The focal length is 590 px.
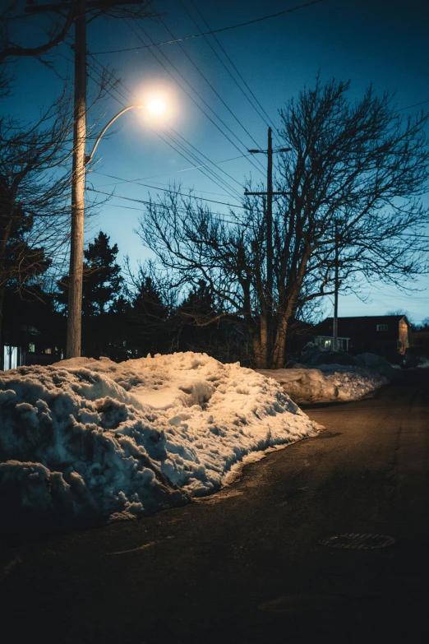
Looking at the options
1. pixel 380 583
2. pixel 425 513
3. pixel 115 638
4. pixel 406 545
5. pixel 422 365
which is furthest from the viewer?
pixel 422 365

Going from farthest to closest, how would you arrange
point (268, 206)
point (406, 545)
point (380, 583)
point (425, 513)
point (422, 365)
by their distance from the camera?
point (422, 365) > point (268, 206) > point (425, 513) > point (406, 545) > point (380, 583)

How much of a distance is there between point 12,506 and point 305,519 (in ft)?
8.99

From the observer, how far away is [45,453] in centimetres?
594

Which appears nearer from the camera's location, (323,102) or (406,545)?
(406,545)

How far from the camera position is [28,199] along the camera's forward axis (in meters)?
9.91

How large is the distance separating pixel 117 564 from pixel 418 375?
1306 inches

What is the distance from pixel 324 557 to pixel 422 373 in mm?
35176

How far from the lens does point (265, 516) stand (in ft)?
19.1

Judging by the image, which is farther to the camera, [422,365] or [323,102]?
[422,365]

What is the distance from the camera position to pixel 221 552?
15.6ft

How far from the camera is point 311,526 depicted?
5.40m

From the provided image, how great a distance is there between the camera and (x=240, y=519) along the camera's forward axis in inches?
226

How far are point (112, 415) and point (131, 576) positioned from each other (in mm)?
2808

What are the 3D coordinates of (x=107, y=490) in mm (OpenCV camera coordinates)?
(-1079, 1696, 5918)

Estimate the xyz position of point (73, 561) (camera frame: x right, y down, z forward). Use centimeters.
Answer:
(-111, 188, 462)

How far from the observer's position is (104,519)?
18.5 ft

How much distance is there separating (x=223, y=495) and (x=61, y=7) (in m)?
10.5

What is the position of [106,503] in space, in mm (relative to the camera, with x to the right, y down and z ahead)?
(-1065, 1791, 5797)

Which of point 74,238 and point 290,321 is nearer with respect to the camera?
point 74,238

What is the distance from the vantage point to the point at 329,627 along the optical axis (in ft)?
11.0

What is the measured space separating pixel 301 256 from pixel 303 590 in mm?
20418

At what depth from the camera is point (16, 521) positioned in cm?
530
